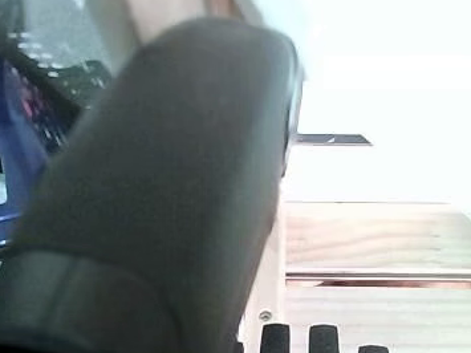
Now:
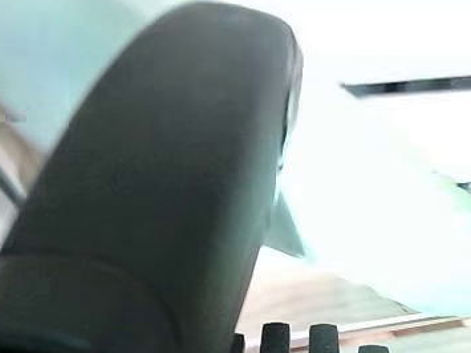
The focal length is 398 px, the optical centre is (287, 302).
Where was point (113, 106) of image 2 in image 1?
on the gripper
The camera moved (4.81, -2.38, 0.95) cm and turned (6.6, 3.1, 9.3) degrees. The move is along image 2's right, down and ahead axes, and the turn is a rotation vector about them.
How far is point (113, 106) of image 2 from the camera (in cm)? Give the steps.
Match in image 1: it moves with the camera, so can't triangulate
Estimated depth ~ 6.3 cm
